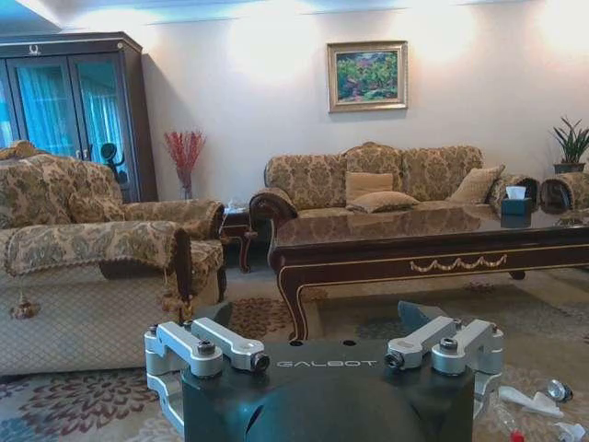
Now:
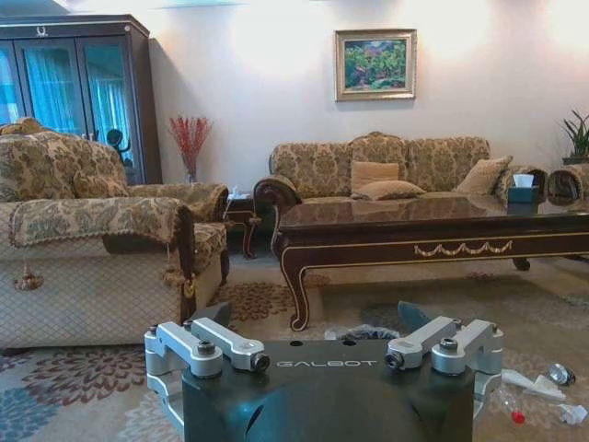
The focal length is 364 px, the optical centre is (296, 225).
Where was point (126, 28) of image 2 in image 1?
[119, 45]
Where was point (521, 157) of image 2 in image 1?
[513, 165]
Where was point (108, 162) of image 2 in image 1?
[103, 182]
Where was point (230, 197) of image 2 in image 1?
[226, 211]
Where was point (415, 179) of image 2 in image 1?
[409, 188]
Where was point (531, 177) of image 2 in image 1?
[523, 189]
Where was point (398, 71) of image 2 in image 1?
[390, 82]
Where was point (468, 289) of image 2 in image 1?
[465, 301]
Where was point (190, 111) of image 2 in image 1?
[184, 126]
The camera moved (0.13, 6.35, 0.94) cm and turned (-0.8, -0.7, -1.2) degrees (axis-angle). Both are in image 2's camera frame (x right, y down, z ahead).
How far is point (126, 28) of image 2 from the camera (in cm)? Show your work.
In image 1: (119, 45)
Lens distortion: small
With the camera's turn undone = (119, 45) rotated by (0.8, 0.7, 1.2) degrees = (127, 36)
Disparity in y = 36 - 28 = 8 px, too small to triangulate
Depth: about 309.3 cm
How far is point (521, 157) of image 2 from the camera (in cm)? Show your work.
In image 1: (513, 165)
Lens distortion: small
With the camera's turn undone = (513, 165) rotated by (0.8, 0.7, 1.2) degrees = (521, 164)
Disparity in y = 164 - 157 = 7 px, too small to triangulate
Depth: about 372.6 cm
